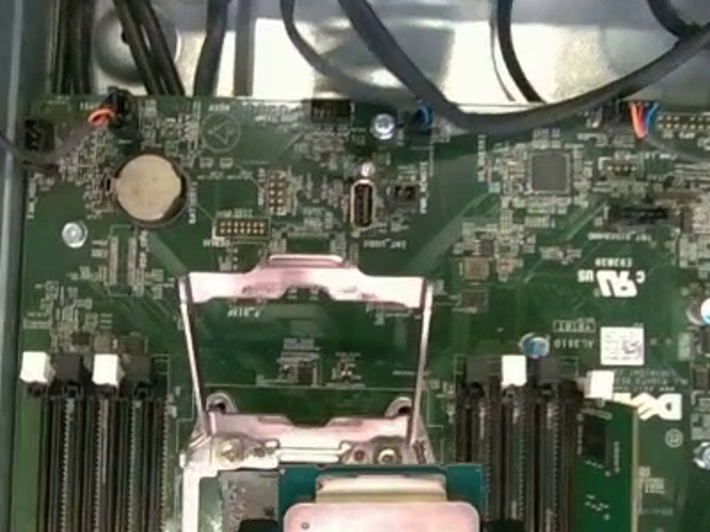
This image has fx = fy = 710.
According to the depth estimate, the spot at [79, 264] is 215 mm from the camera.
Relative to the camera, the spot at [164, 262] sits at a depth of 215 mm.
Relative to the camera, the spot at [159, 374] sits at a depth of 212 mm.
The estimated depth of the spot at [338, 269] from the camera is 213 mm.
